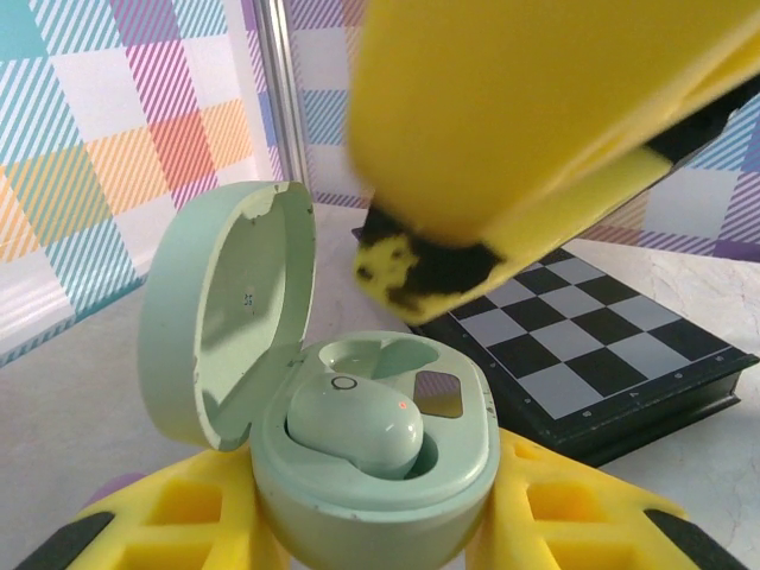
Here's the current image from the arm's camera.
Query: Reading the scene left to right like a line of text, which comes first, the pale earbud seen at x=347, y=416 or the lid?
Result: The lid
Query: If the wrist turned the camera away from the lid, would it be turning left or right?
Result: Right
Query: Calling sorted(objects, key=lambda o: o.y) on pixel coordinates with y pointing down, which is last, the pale earbud seen at x=347, y=416 or the lid?
Result: The pale earbud
